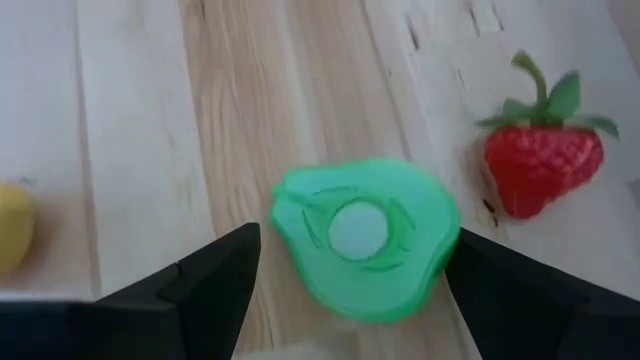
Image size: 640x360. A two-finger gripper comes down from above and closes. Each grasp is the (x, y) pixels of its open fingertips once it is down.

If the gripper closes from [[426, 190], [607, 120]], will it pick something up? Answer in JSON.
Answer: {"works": true}

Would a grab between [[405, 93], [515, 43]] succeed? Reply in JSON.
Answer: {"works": false, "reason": "misses"}

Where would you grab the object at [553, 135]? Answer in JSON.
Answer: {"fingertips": [[437, 216], [594, 99]]}

